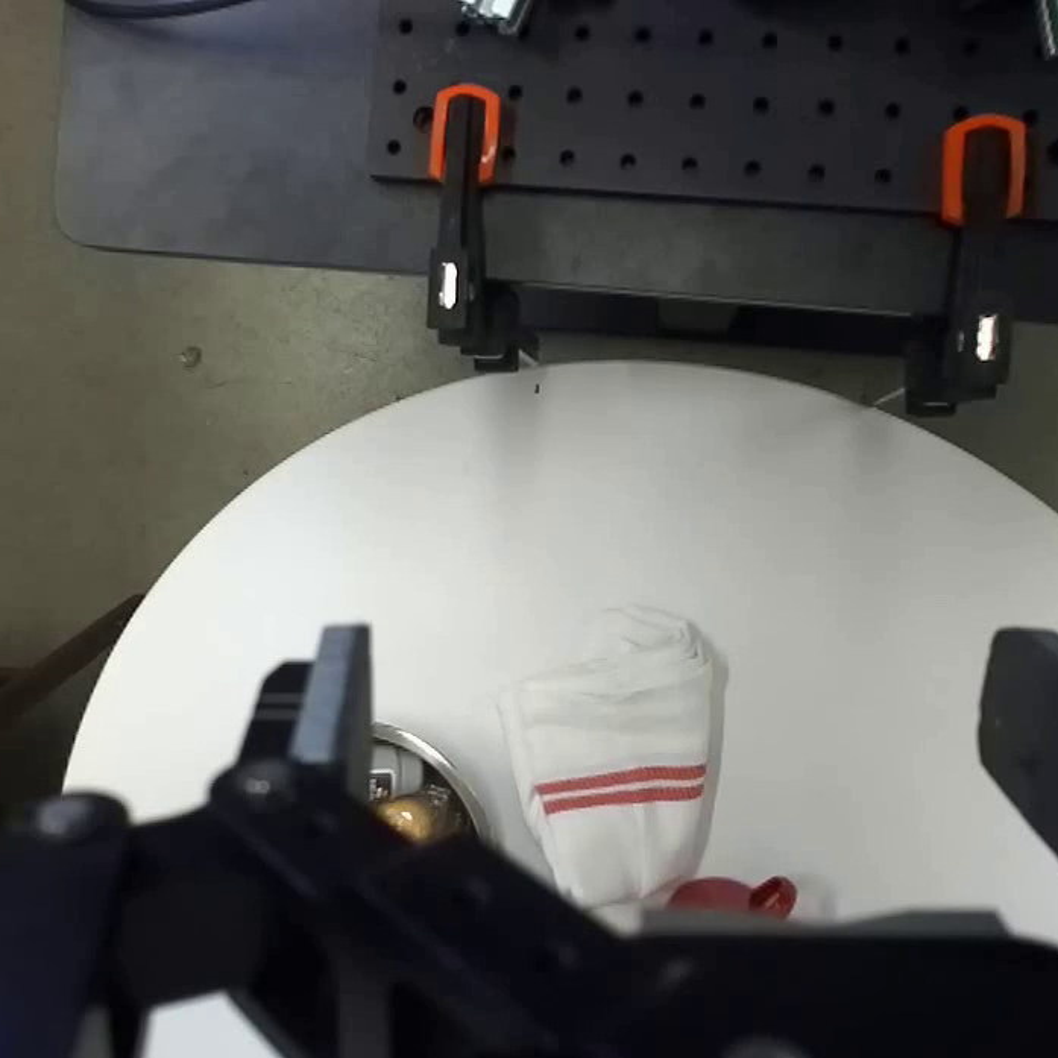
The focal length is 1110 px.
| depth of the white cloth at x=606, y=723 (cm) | 68.0 |
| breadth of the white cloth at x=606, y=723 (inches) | 4.9 |
